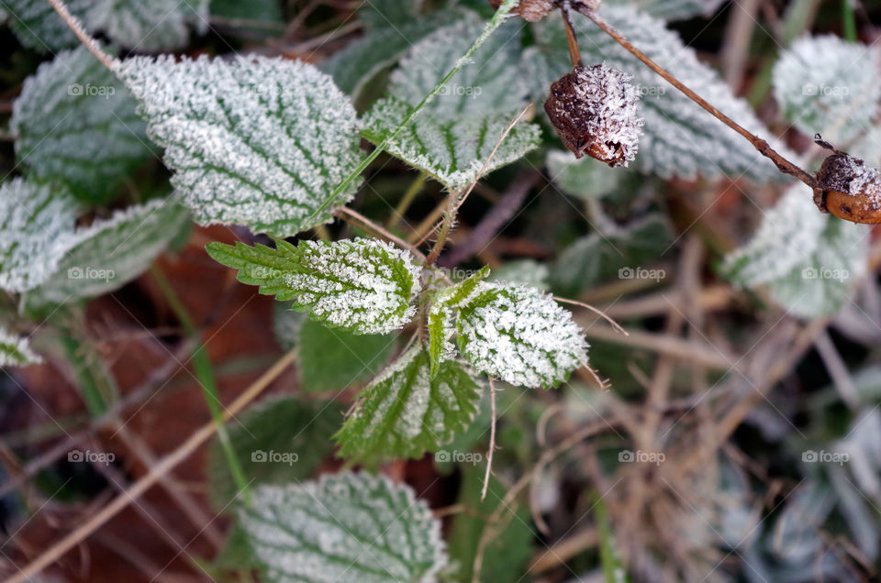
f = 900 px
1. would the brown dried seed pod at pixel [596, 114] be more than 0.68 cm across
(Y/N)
Y
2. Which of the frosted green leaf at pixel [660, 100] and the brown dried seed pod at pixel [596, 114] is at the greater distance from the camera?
the frosted green leaf
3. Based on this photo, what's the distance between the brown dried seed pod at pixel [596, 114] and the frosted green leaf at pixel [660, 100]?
5.3 cm
